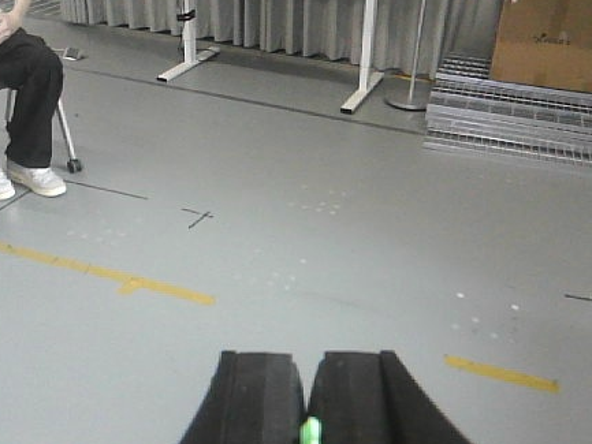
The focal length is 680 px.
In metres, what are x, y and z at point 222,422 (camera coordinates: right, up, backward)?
(-0.007, -0.020, -0.068)

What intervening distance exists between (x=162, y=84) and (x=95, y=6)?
1219 mm

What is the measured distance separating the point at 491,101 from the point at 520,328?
62.32 inches

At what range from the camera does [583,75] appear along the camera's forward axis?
3.063m

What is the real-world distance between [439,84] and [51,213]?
189.0 centimetres

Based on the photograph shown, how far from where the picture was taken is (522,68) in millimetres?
3120

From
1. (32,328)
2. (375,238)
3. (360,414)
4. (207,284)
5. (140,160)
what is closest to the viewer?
(360,414)

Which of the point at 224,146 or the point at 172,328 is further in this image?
the point at 224,146

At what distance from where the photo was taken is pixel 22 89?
2257 millimetres

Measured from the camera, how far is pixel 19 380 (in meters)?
1.599

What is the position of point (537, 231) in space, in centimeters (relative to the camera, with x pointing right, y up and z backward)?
(85.5, -3.4, -238.5)

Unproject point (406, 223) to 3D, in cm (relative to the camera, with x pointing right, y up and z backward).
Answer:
(38.8, -0.5, -236.6)

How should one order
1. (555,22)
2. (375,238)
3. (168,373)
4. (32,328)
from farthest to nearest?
(555,22), (375,238), (32,328), (168,373)

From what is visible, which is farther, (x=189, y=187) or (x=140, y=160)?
(x=140, y=160)

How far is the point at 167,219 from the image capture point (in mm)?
2329

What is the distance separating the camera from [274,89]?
3.589m

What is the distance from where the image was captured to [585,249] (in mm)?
2288

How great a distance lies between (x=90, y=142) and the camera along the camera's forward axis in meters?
2.884

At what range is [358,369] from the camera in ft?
0.375

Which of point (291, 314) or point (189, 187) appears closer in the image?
point (291, 314)

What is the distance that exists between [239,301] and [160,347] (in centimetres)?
27.8

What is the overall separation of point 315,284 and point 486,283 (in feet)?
1.723

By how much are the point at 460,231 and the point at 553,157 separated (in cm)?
87.5
